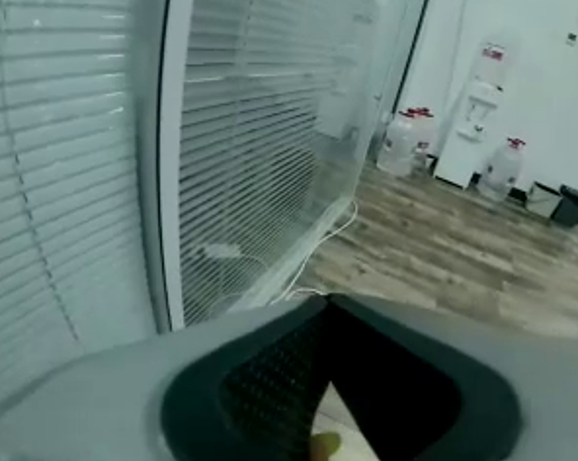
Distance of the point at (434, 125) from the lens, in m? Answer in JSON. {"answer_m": 2.27}
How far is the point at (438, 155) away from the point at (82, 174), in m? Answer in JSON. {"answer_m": 2.61}
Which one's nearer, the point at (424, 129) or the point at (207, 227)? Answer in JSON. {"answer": "point at (207, 227)"}
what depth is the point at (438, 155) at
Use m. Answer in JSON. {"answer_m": 2.33}
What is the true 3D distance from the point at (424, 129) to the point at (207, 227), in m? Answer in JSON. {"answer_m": 2.21}
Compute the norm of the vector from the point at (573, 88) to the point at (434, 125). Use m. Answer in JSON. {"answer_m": 1.26}
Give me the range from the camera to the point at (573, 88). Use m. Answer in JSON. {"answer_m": 1.58}
